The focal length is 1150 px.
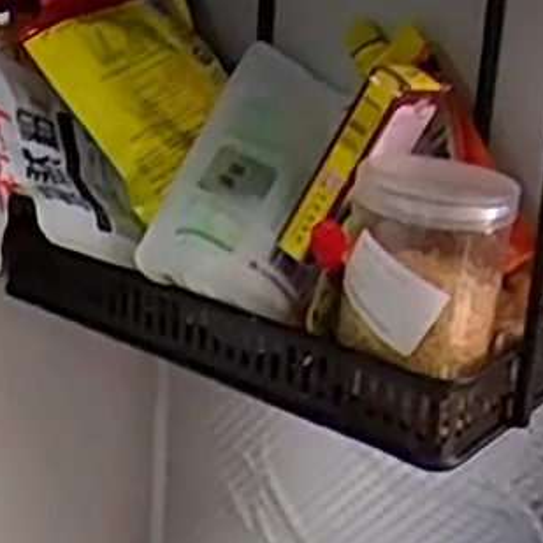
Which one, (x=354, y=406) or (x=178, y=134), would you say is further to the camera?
(x=178, y=134)

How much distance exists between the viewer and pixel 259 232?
72.1 cm

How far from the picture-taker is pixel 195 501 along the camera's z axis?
1042 millimetres

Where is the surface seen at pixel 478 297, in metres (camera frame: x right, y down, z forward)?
(0.116, 0.015, 0.648)

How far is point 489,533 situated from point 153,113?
1.270ft

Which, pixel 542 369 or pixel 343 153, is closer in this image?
pixel 343 153

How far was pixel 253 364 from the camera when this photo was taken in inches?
27.61

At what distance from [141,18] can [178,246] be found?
18.2 cm

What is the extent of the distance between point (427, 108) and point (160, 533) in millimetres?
552

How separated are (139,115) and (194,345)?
0.158 meters

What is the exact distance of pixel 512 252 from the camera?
2.370ft

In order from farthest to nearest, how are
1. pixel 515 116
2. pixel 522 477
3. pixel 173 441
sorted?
pixel 173 441 > pixel 522 477 > pixel 515 116

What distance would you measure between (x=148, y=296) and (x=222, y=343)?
0.211 feet

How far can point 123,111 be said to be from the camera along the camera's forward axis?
749 millimetres

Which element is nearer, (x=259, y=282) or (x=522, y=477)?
(x=259, y=282)

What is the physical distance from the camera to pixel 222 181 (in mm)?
744

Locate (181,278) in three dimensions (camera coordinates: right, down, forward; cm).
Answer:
(-5.5, 0.4, 71.2)

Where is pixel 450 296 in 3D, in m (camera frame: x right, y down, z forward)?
(0.099, 0.013, 0.636)

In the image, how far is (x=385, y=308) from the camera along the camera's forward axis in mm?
644

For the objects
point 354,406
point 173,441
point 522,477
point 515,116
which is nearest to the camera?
point 354,406

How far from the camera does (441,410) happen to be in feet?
2.071

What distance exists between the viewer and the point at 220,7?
2.872 feet

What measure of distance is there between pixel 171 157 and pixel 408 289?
20.0 cm
